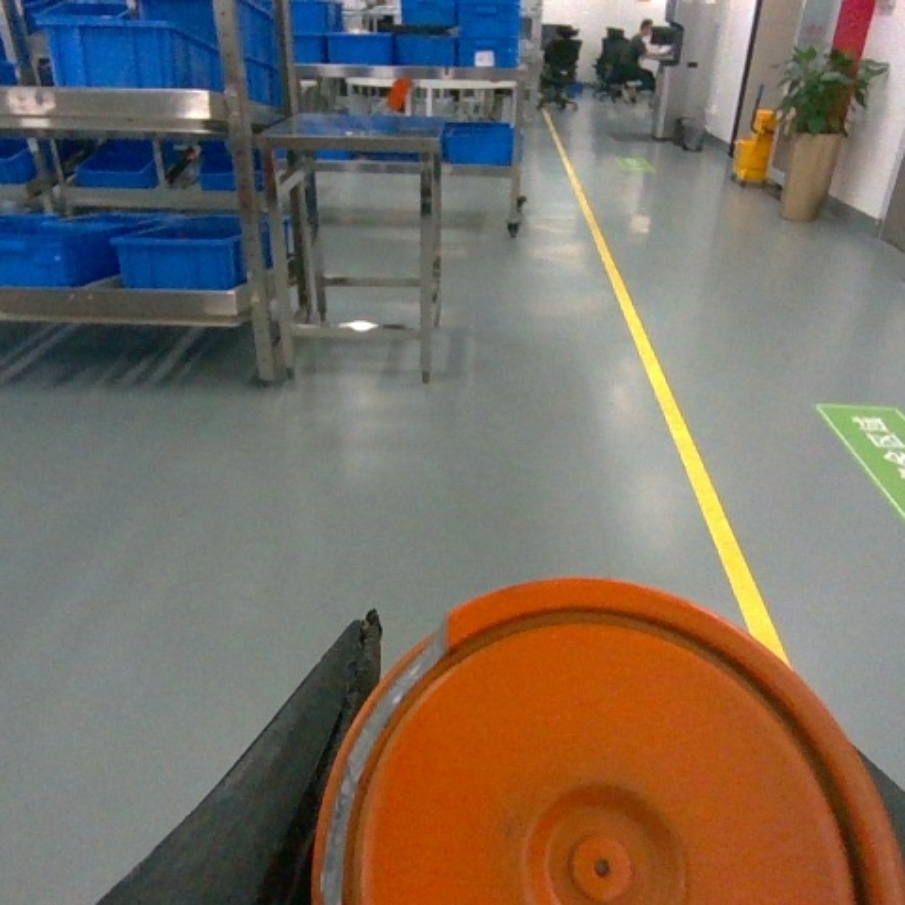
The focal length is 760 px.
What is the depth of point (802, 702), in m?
0.065
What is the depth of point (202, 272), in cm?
226.2
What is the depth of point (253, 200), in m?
2.245
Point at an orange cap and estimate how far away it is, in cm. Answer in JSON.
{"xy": [608, 756], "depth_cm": 6.3}
